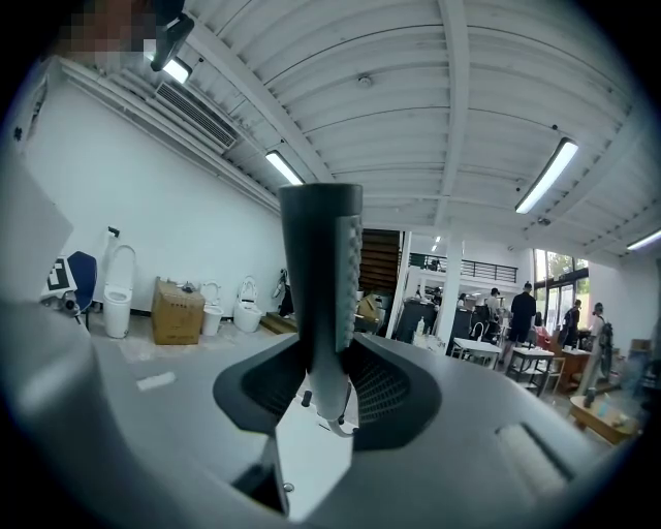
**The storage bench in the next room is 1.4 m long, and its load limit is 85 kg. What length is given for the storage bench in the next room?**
1.4 m

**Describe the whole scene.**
This is a wide fisheye view of a large white room with a beamed ceiling and long strip lights. A dark upright gripper part fills the middle, with white toilets and a cardboard box along the wall on the left. On the right, several people stand near tables, with tall windows behind them.

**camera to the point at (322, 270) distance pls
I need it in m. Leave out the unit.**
0.07

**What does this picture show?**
It shows a fisheye view past a dark gripper part into a bright workshop-like room with toilets on one side and people near tables on the other.

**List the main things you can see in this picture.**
Toilets, cardboard box, blue chair, tables, people, ceiling lights, dark gripper part

